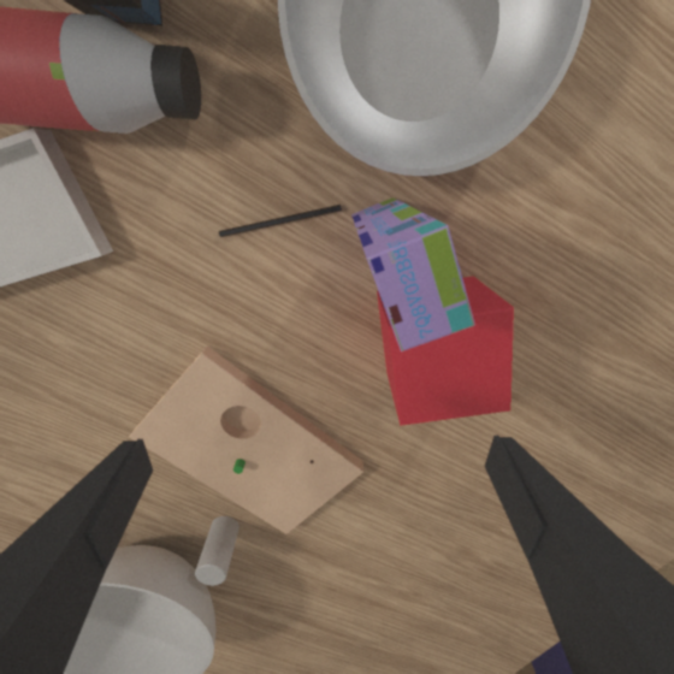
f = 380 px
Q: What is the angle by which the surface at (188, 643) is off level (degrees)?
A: 63°
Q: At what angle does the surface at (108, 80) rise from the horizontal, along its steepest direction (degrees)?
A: 27°
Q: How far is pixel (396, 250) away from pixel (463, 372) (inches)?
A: 4.4 inches
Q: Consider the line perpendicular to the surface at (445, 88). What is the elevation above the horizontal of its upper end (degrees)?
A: 90°
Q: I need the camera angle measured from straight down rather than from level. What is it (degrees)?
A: 24°
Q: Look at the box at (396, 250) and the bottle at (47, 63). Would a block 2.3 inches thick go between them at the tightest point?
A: Yes
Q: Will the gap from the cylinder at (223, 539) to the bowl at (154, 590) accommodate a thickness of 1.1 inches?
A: No
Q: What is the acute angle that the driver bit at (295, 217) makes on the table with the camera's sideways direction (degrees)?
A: 12°
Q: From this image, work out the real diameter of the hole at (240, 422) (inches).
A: 1.2 inches
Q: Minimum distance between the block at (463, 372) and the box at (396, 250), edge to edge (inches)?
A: 0.6 inches
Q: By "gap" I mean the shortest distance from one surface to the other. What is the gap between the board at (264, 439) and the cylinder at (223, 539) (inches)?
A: 1.1 inches
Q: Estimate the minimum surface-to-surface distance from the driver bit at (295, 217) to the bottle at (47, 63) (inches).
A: 2.4 inches
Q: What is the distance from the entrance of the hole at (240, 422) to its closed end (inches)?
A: 0.4 inches
